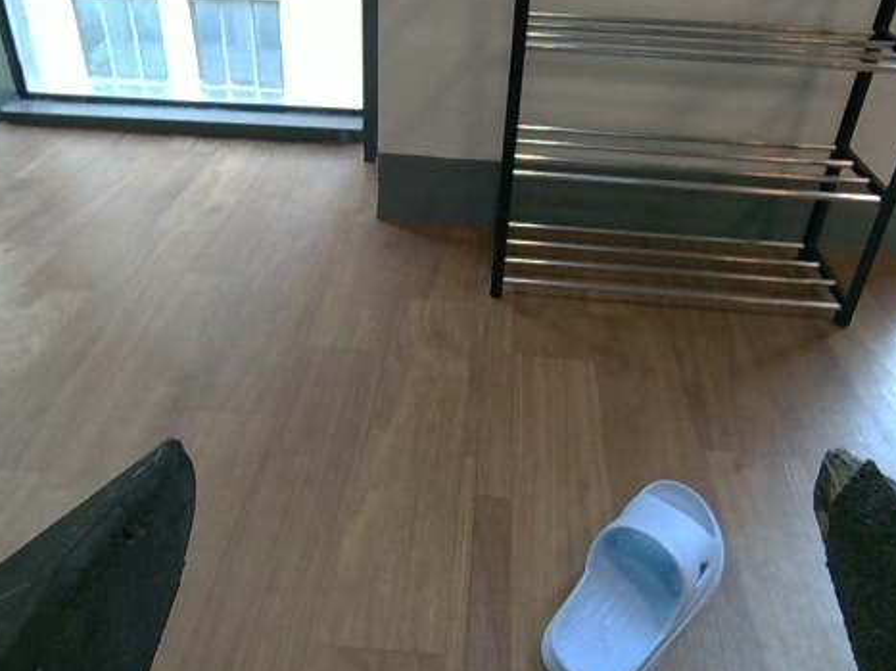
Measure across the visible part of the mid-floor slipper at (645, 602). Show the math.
Real span ≈ 9.3 cm
Edge pixels: (588, 558), (680, 630)
Span in pixels = sqrt((680 - 588)^2 + (630 - 558)^2) = 117 px
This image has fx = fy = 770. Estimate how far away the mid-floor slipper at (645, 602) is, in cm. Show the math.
Distance from the camera = focal length * real span / span in pixels = 770 * 9.3 / 117 = 61.2 cm
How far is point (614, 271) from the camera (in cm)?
114.4
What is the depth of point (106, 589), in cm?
7.7
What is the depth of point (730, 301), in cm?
107.3
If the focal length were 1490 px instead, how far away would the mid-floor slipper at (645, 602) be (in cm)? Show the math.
Distance from the camera = focal length * real span / span in pixels = 1490 * 9.3 / 117 = 118.4 cm
